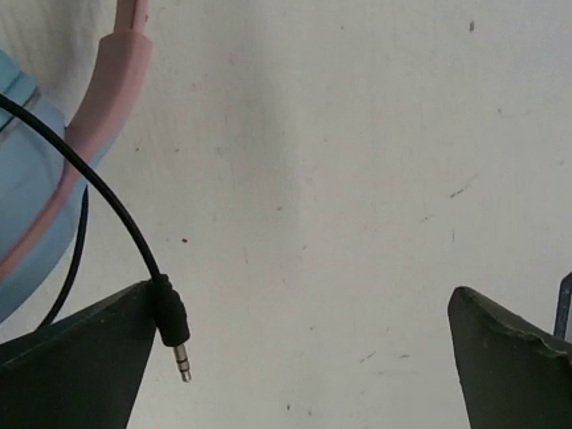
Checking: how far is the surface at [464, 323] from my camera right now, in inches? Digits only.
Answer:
5.2
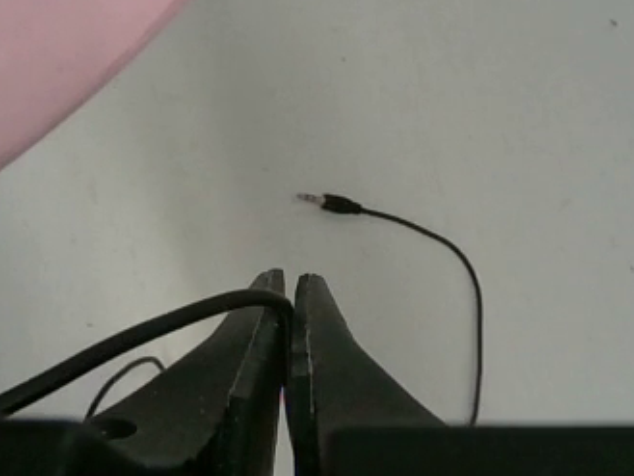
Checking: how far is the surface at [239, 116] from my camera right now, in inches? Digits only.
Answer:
14.8
